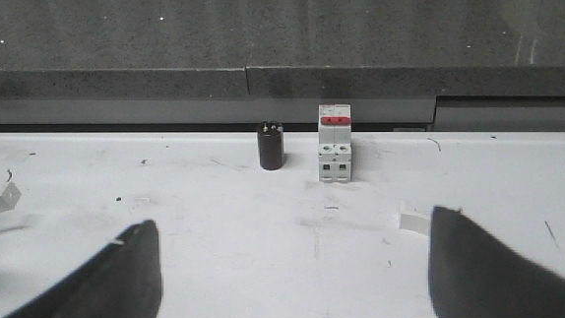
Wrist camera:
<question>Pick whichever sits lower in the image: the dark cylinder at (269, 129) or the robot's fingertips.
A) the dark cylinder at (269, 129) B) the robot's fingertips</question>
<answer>B</answer>
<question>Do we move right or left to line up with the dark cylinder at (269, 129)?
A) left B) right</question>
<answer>A</answer>
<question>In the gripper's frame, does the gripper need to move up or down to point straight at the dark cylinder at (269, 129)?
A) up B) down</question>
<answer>B</answer>
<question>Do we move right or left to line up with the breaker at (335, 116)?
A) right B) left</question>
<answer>A</answer>
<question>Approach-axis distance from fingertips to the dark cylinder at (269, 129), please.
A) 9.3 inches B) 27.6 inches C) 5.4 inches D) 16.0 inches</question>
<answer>D</answer>
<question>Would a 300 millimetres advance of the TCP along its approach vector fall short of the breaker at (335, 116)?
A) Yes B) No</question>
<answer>A</answer>
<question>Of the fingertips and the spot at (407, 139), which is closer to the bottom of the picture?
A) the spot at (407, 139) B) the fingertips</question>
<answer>B</answer>
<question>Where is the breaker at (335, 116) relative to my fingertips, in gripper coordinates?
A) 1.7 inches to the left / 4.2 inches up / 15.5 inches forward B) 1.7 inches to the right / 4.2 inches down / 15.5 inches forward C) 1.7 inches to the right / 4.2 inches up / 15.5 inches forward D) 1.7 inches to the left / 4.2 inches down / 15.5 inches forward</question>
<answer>B</answer>
